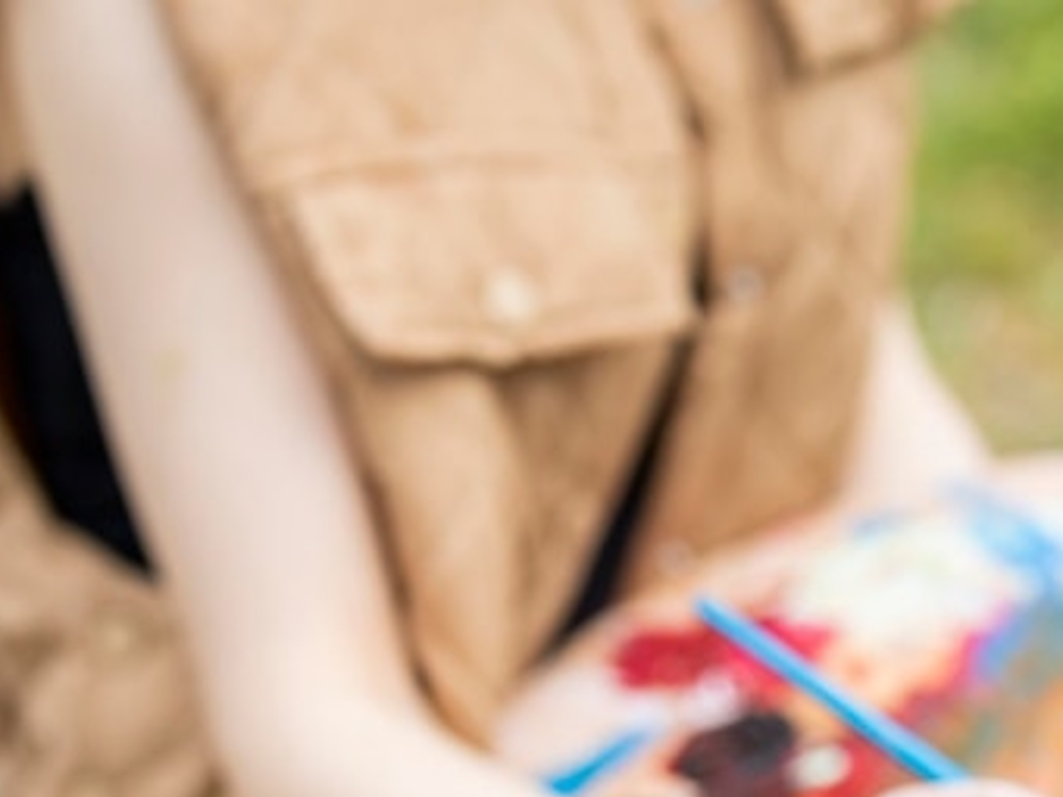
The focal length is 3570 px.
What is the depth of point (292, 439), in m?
1.087
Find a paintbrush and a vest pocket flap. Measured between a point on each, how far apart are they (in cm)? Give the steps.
Paintbrush: pixel (926, 754), depth ≈ 107.4 cm
Vest pocket flap: pixel (498, 257), depth ≈ 113.4 cm
Offset in the image plane ≈ 20.4 cm
Depth offset = 113.4 - 107.4 = 6.0 cm
Total distance = √(offset in the image plane² + depth offset²) = √(20.4² + 6.0²) = 21.3 cm
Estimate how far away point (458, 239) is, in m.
1.128
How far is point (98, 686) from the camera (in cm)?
119.3
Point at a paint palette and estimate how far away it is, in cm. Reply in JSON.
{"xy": [989, 673], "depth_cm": 116.1}
